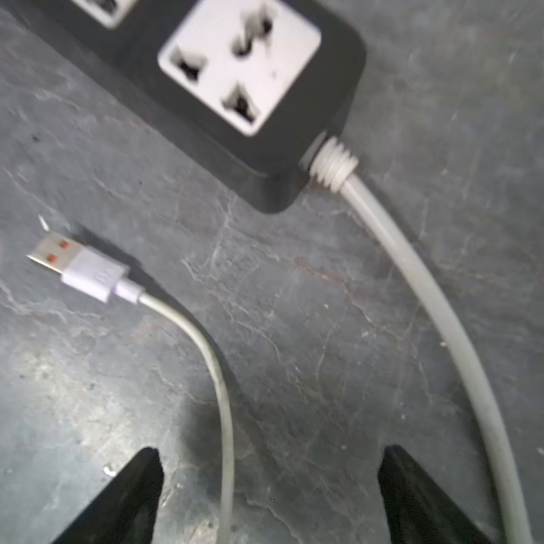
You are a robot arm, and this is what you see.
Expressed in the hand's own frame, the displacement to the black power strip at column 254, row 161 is 0.6 cm to the left, 7.7 cm up and 2.7 cm forward.
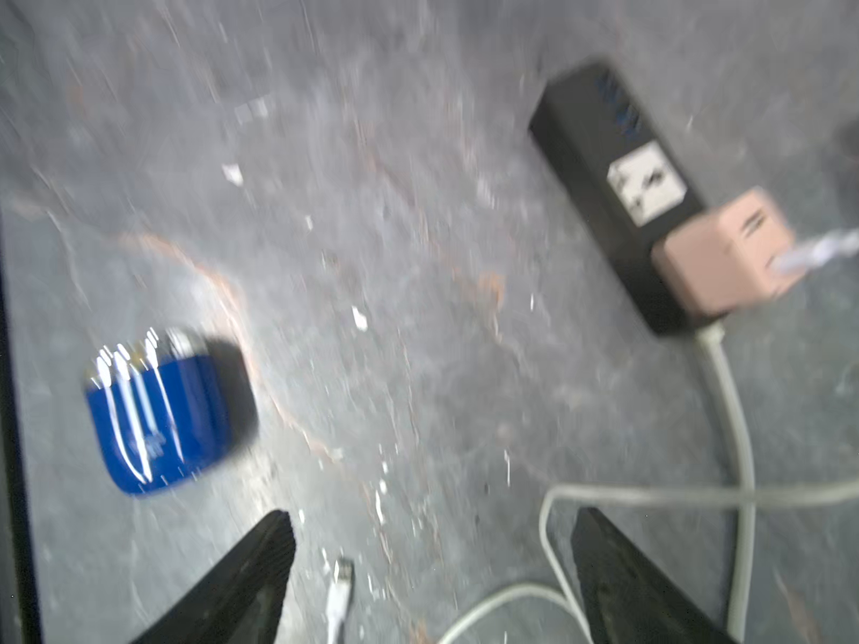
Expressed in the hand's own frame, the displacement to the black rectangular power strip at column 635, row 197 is 11.1 cm to the right, 5.5 cm up and 14.8 cm forward.
